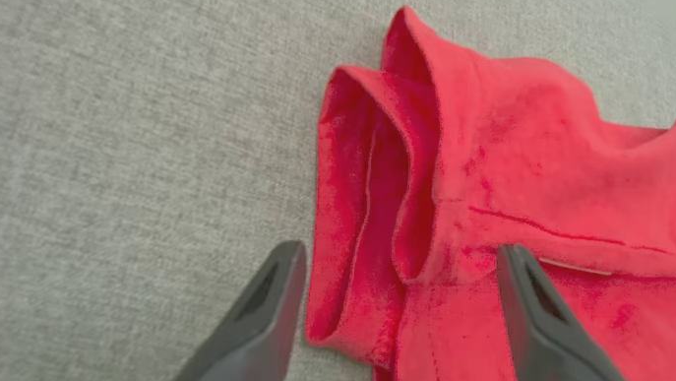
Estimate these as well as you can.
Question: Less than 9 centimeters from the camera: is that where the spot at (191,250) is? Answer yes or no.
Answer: No.

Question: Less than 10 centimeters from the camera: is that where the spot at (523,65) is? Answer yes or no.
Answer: No.

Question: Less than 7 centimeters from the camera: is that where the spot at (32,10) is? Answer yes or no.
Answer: No.

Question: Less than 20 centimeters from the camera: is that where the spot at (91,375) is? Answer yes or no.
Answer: Yes.

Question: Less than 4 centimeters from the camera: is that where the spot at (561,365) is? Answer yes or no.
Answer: No.

